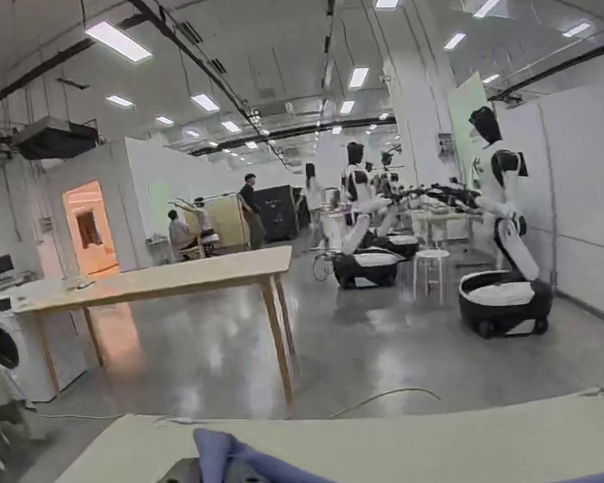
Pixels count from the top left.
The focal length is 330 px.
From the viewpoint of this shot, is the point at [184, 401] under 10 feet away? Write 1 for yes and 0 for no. 1
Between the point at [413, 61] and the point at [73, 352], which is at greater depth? The point at [413, 61]
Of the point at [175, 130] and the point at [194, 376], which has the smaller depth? The point at [194, 376]
